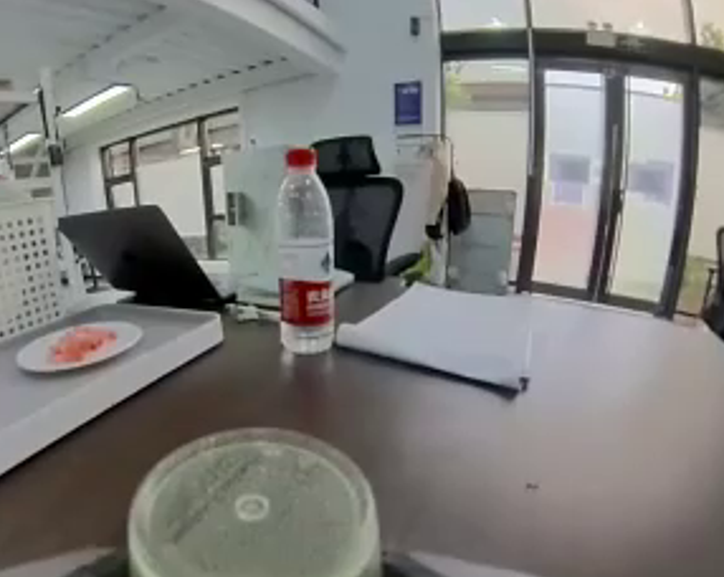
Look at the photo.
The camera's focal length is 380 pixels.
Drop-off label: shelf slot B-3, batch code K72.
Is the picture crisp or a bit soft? The picture is a bit soft, with fine details blurred.
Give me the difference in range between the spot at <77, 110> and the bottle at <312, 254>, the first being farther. 3.0 m
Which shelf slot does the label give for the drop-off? The label gives shelf slot B-3.
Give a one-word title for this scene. Office
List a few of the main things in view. Bottle, laptop, plate, paper, office chair, glass doors
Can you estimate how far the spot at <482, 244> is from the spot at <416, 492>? 4.0 m
